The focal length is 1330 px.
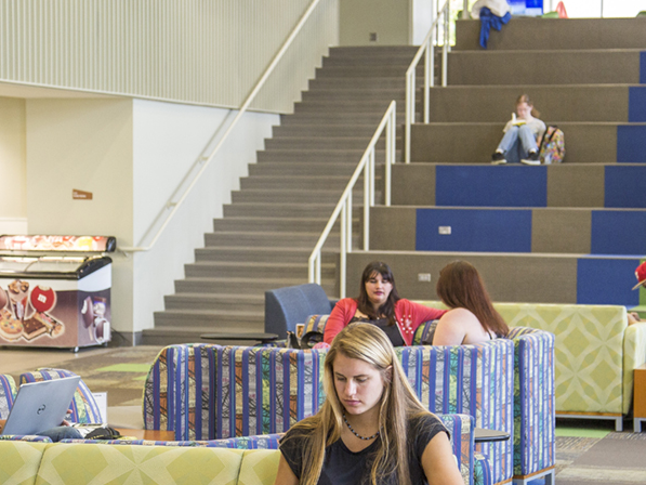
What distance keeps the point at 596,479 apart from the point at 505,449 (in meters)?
0.74

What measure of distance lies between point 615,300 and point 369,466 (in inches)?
351

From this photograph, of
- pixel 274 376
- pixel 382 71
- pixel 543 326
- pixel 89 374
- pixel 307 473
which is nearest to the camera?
pixel 307 473

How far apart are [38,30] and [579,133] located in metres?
5.97

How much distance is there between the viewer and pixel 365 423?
3481 millimetres

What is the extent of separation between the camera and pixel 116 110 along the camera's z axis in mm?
12489

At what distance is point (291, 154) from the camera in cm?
1482

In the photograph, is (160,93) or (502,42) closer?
(160,93)

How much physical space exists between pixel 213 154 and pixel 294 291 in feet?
14.4

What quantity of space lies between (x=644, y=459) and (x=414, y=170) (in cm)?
734

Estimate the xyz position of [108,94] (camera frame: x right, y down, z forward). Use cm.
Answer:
(-194, -134, 1230)

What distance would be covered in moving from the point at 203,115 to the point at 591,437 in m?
7.07

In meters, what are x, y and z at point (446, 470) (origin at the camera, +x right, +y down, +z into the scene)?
(0.32, 0.59, 3.39)

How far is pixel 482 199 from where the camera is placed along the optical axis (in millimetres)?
13804

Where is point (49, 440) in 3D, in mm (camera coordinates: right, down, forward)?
(-833, 604, 4119)

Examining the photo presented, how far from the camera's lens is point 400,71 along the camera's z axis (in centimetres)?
1611

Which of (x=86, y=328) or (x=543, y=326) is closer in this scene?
(x=543, y=326)

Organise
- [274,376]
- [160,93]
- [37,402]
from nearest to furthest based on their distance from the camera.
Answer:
[37,402], [274,376], [160,93]

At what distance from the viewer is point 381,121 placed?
562 inches

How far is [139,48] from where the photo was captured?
12.5m

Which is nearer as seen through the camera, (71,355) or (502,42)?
(71,355)

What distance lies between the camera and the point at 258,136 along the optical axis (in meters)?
15.0

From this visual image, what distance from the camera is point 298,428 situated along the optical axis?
3.52 meters
